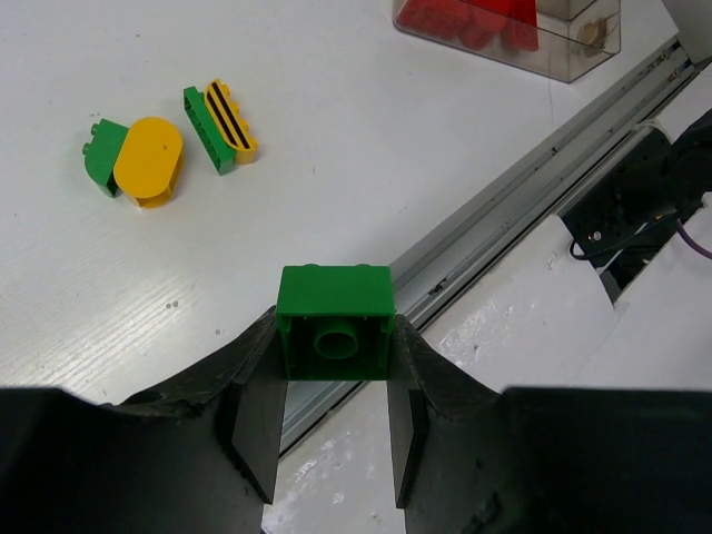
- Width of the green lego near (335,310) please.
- about 33 mm
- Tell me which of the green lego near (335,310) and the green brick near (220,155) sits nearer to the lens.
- the green lego
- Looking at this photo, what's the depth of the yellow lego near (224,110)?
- about 339 mm
